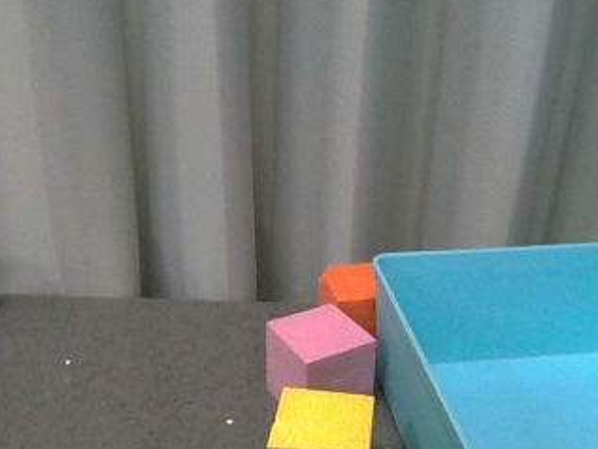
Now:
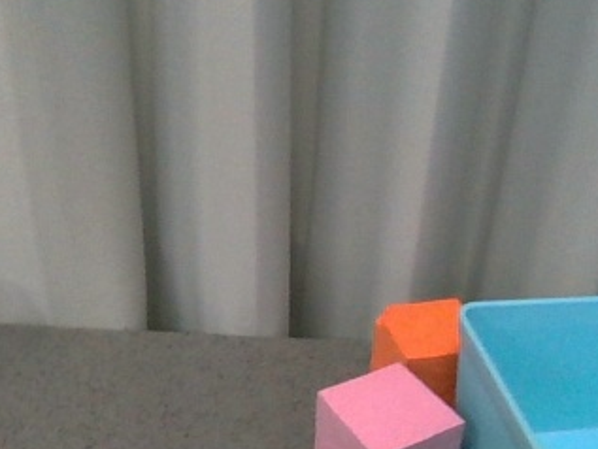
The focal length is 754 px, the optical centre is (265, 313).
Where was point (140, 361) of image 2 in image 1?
[134, 318]
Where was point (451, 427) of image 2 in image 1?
[365, 343]
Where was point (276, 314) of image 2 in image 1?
[245, 283]
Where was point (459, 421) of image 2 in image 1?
[372, 340]
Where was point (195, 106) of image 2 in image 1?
[175, 113]
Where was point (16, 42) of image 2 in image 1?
[36, 64]
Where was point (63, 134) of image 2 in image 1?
[72, 136]
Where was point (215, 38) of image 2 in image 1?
[189, 59]
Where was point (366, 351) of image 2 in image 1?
hidden
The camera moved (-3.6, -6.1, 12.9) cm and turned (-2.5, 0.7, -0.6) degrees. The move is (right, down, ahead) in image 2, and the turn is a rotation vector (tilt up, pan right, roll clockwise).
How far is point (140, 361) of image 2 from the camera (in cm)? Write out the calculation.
Match in image 1: (134, 318)
Lens distortion: small
Corrected for the turn = (134, 318) rotated by (2.5, -0.7, 0.6) degrees = (125, 284)
Disparity in y = 284 - 361 = -77 px
Pixels from centre = 284 - 313 = -29 px
Depth = (focal length * move down - pixels from centre * move ahead) / disparity = (754 * (-6.1) - (-29) * 12.9) / (-77) = (-4599.4 - (-374.1)) / (-77) = -4225.3 / (-77) = 54.9 cm
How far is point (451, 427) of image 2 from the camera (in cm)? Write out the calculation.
Match in image 1: (365, 343)
Lens distortion: small
Corrected for the turn = (365, 343) rotated by (2.5, -0.7, 0.6) degrees = (355, 311)
Disparity in y = 311 - 427 = -116 px
Pixels from centre = 311 - 313 = -2 px
Depth = (focal length * move down - pixels from centre * move ahead) / disparity = (754 * (-6.1) - (-2) * 12.9) / (-116) = (-4599.4 - (-25.8)) / (-116) = -4573.6 / (-116) = 39.4 cm
